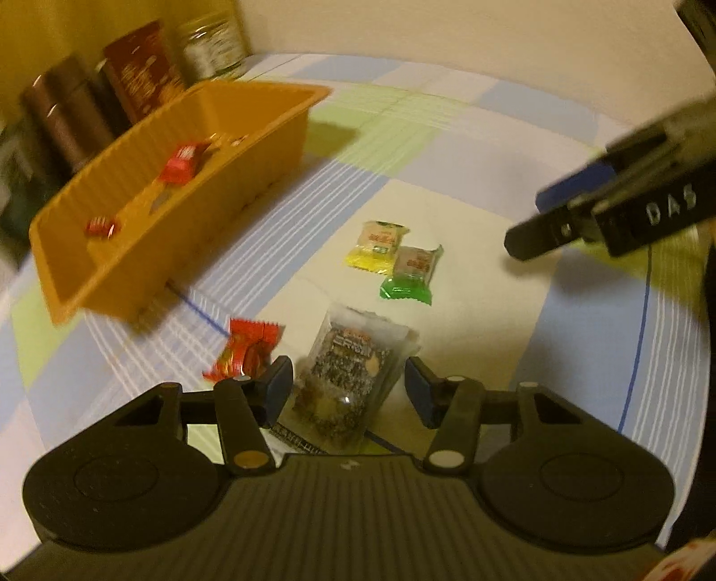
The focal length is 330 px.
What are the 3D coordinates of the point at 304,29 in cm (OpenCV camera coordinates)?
(-8.3, -46.8, 48.1)

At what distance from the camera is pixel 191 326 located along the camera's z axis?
0.20 m

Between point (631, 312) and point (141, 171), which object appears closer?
point (631, 312)

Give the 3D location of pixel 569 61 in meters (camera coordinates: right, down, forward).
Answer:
(0.287, -0.289, 0.290)

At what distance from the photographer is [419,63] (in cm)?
42.6

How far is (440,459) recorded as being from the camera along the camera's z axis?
0.06 m

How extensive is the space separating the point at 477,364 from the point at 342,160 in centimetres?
20.7

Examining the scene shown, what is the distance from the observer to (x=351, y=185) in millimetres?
262

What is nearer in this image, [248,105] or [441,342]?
[441,342]

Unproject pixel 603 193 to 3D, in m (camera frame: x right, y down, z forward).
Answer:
(0.102, -0.035, 0.101)

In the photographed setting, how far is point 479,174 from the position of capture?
25.3 cm

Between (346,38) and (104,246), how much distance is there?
491mm

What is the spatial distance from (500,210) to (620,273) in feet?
0.34

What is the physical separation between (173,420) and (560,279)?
21.7cm

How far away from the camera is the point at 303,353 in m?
0.18

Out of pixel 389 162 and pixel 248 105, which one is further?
pixel 248 105

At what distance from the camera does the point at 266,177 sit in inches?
10.15

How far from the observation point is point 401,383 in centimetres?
16.5

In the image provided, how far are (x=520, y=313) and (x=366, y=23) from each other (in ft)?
1.65

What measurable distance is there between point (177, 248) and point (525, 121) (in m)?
0.36

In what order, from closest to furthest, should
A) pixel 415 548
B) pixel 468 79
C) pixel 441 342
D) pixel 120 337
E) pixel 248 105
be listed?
1. pixel 415 548
2. pixel 441 342
3. pixel 120 337
4. pixel 248 105
5. pixel 468 79

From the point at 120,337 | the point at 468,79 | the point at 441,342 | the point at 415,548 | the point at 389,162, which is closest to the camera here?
the point at 415,548

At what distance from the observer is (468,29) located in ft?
1.12
